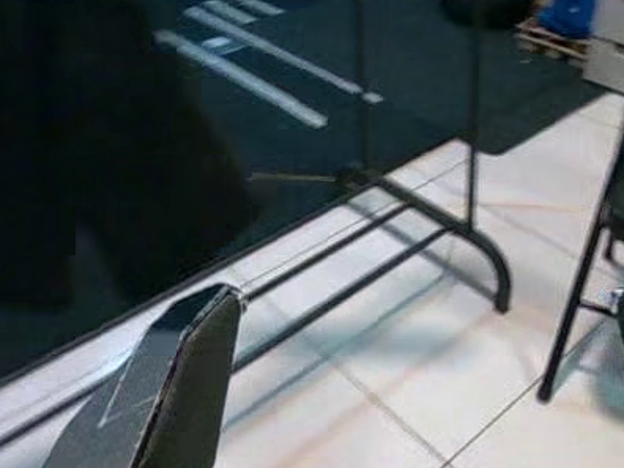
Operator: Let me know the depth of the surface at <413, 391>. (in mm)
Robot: 1006 mm
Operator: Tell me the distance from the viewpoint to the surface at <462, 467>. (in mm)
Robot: 903 mm
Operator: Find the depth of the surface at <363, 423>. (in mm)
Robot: 966 mm
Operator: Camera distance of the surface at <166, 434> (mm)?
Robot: 78 mm
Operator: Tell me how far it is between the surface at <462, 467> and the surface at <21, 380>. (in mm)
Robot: 687 mm
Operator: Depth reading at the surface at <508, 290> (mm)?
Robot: 1130 mm
